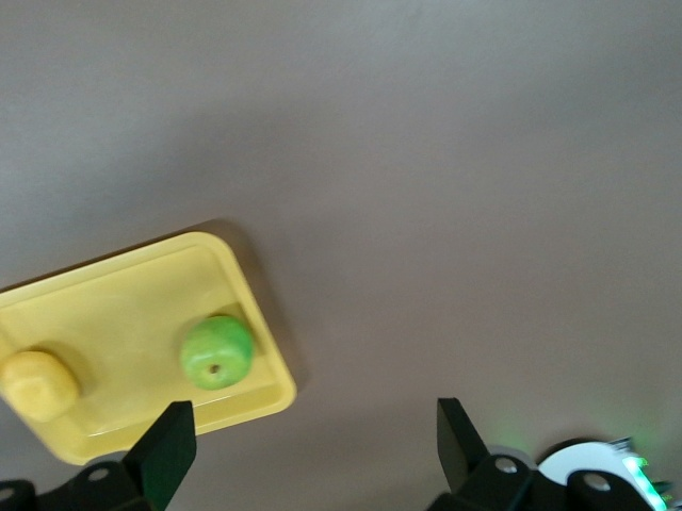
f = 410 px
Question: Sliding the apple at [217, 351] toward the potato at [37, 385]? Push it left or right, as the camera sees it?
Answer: Left.

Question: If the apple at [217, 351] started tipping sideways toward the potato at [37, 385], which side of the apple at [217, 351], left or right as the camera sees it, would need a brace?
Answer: Left.

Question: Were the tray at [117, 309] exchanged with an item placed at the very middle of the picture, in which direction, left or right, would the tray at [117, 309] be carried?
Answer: Right.

